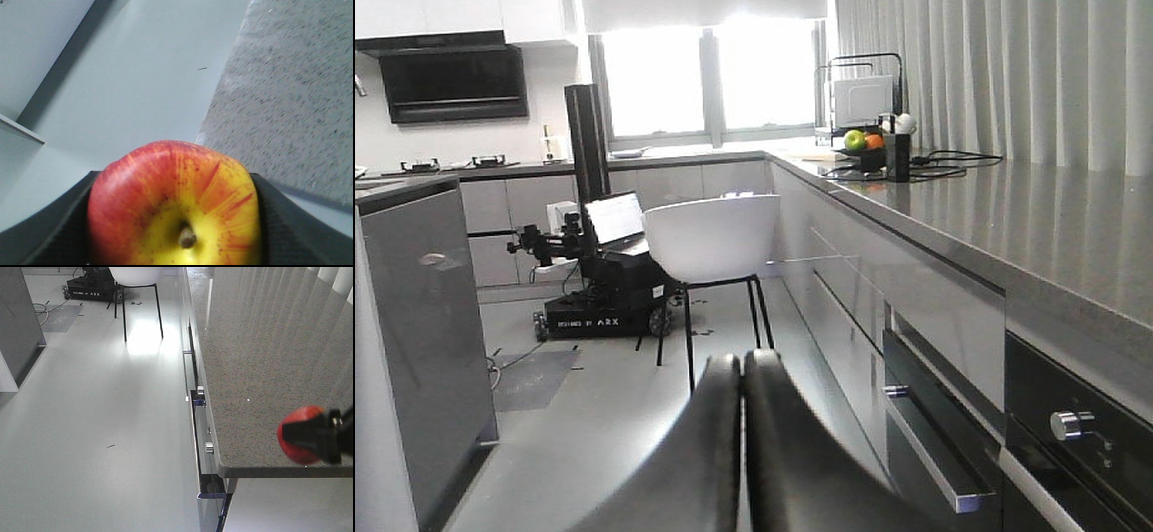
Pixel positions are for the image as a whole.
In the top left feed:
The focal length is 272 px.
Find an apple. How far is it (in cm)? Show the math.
Location: (173, 188)
Edge pixels: (88, 202), (257, 202)
Apparent size = 257 - 88 = 169 px
Actual size: about 5.7 cm
Distance from the camera = focal length * actual size / apparent size = 272 * 5.7 / 169 = 9.2 cm
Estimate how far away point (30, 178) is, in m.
1.45
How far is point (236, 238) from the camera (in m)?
0.09
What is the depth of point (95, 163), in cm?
136.4
